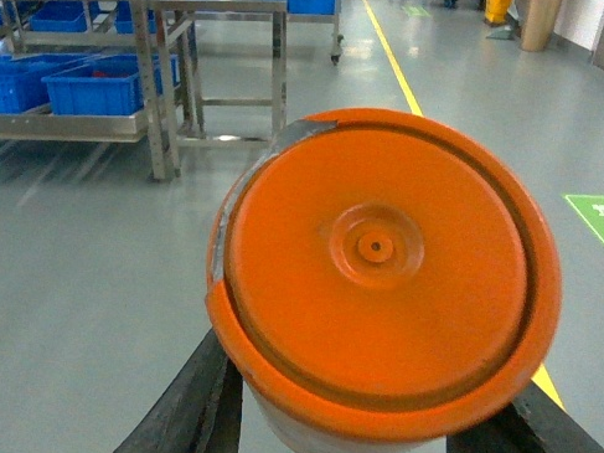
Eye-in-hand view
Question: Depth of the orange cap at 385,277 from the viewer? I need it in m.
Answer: 0.066

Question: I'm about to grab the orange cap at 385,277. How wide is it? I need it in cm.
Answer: 4.6

